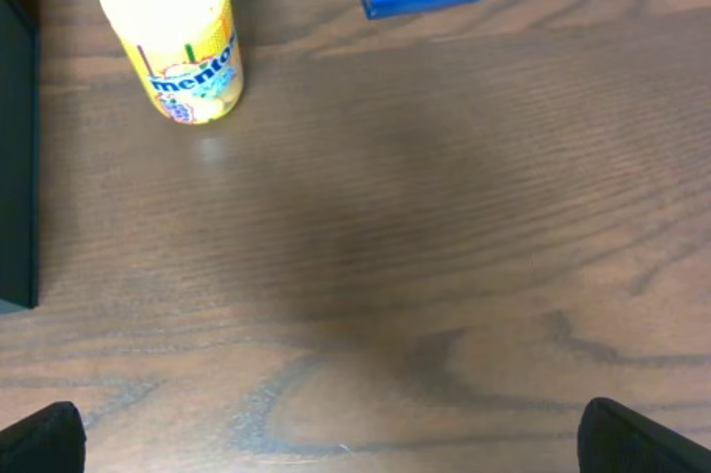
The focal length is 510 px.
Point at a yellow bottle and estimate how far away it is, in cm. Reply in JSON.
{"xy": [169, 17], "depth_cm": 21.9}
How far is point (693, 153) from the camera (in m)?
0.301
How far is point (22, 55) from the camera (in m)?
0.292
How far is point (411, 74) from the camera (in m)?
0.313
